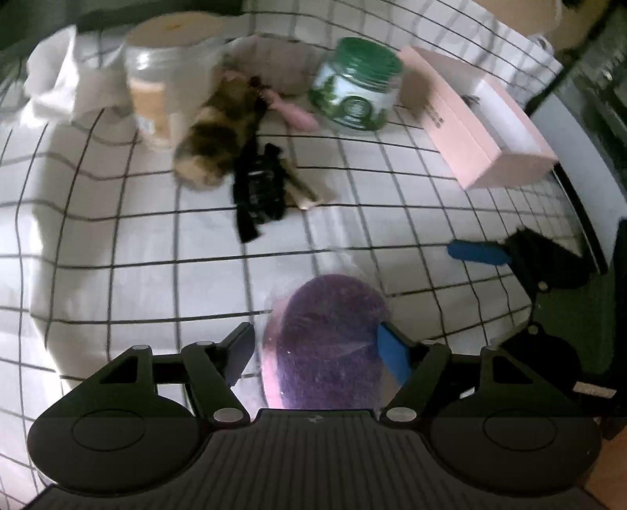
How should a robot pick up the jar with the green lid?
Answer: Grip its sides firmly, keeping it upright
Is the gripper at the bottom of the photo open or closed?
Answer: Open
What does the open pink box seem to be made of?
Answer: Cardboard or stiff paper
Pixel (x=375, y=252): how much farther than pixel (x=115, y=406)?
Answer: 172 mm
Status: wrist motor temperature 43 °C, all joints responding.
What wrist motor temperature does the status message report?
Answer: The wrist motor temperature is 43 °C.
